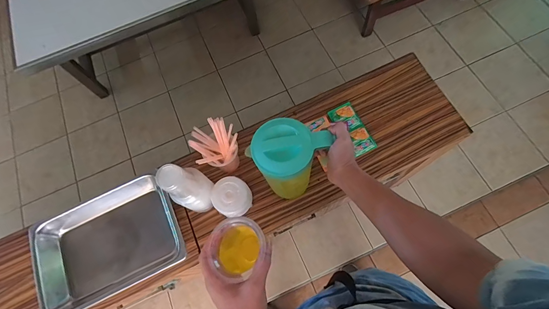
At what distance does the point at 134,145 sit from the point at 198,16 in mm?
808

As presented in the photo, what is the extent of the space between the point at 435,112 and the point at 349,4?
3.464ft

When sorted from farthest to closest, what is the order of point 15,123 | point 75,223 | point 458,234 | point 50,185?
point 15,123 → point 50,185 → point 75,223 → point 458,234

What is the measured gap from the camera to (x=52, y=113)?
1.647 metres

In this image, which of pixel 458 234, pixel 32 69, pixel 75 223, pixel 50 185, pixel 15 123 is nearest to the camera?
pixel 458 234

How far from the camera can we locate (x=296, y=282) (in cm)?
123.8

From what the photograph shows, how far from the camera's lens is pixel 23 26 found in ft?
4.202

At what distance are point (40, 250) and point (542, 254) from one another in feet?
6.050

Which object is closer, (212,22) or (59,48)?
(59,48)

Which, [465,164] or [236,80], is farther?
[236,80]

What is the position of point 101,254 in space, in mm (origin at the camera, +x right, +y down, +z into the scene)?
(-459, 264, 777)

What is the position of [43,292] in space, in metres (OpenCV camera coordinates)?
(-0.559, 0.335, 0.709)

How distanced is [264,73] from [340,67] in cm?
41.1

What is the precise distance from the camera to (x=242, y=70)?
5.294 ft

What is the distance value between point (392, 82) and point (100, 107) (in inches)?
59.83

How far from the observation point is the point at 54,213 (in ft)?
4.665

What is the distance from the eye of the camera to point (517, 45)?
144.3 centimetres

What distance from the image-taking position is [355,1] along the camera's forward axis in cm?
152.9

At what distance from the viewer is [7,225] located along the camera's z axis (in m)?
1.408

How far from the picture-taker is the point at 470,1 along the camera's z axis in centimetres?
160.5

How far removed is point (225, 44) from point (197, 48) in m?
0.175

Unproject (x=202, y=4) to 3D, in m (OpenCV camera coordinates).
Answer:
(-0.380, -0.795, 1.550)
